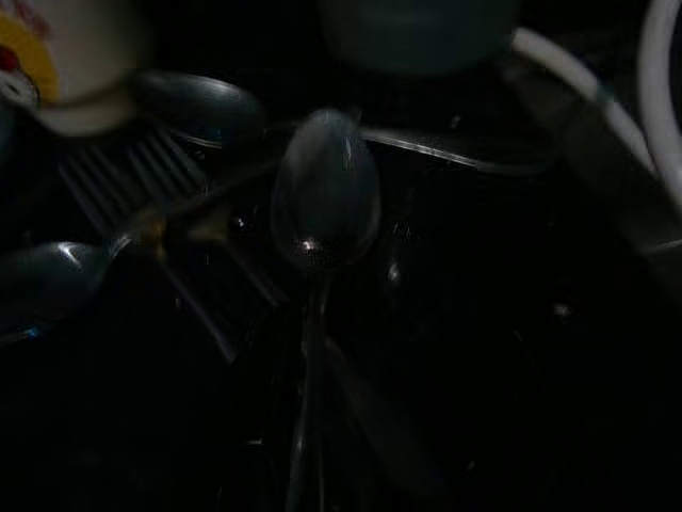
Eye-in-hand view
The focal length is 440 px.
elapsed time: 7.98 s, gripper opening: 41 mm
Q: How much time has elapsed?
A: The elapsed time is 7.98 s.
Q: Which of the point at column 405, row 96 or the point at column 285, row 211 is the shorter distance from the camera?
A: The point at column 285, row 211 is nearer the lens.
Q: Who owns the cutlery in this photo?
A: I can't tell from the photo who owns it.
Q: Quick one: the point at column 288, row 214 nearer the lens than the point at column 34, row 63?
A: Yes
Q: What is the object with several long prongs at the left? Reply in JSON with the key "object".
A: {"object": "fork"}
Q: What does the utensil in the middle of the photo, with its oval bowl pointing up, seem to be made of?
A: It seems to be made of shiny metal.
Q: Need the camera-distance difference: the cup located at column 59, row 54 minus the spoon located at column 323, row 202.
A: 4.0 cm more distance.
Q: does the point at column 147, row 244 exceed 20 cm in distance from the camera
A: No
